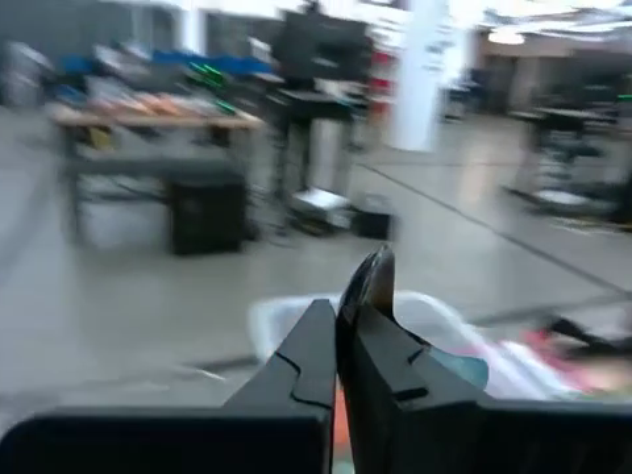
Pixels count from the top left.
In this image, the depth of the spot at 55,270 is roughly 2317 mm.
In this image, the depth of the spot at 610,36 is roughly 4819 mm.
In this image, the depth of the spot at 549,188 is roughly 4790 mm.
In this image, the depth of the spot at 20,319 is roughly 1877 mm.
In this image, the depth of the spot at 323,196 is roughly 3509 mm.
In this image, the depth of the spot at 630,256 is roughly 3556 mm.
